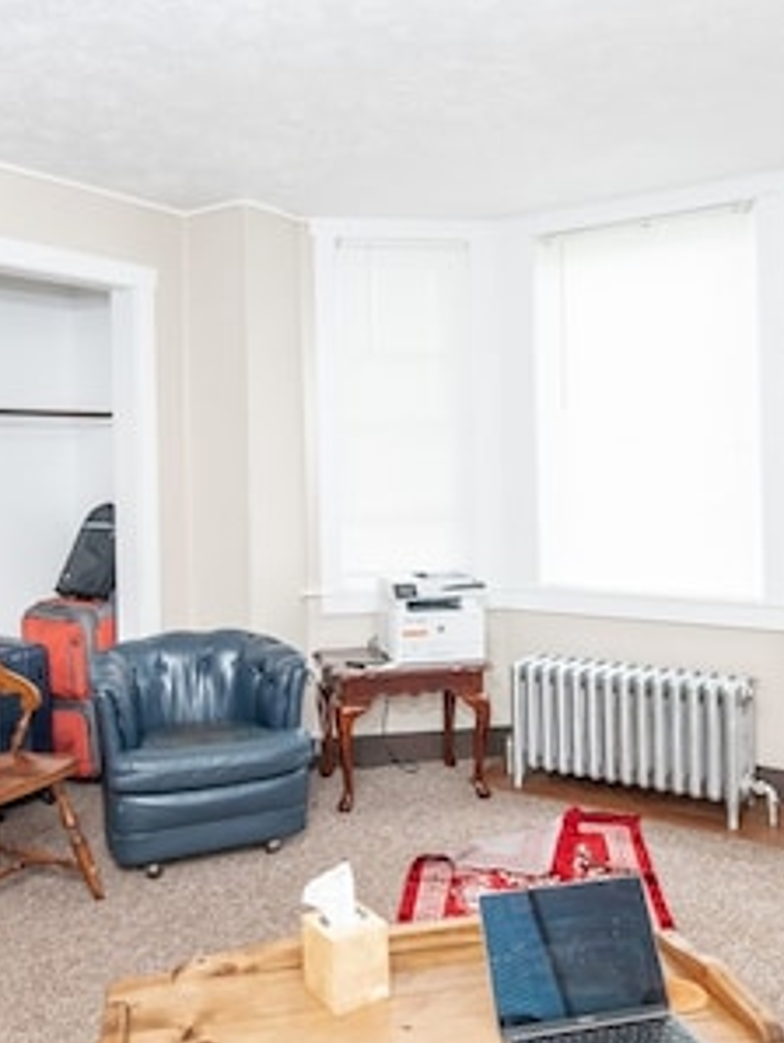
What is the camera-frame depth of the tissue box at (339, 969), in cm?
181.7
